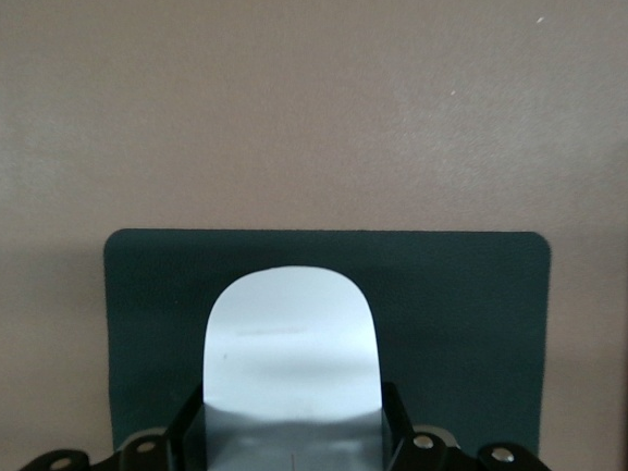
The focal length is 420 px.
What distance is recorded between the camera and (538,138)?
0.614ft

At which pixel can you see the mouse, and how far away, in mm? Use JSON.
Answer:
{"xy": [290, 368], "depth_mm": 140}

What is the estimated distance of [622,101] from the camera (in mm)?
185

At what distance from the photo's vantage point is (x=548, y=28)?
0.183 metres

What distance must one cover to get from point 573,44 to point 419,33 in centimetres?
6.8

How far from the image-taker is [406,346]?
0.646ft

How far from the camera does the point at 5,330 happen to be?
7.81 inches

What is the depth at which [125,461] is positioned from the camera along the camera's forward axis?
107 millimetres

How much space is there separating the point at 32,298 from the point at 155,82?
4.52 inches

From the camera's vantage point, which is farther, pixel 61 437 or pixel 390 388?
pixel 61 437

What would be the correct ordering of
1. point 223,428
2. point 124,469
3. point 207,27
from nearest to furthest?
point 124,469 → point 223,428 → point 207,27

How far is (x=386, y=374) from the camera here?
19.8 centimetres

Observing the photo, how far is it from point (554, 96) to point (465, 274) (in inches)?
3.51

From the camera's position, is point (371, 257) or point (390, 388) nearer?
point (390, 388)

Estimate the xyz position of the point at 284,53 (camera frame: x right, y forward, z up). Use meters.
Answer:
(-0.013, 0.185, 0.079)

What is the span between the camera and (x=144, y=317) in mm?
197

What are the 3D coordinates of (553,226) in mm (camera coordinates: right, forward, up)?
(111, 191, 4)

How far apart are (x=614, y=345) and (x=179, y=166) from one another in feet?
0.725
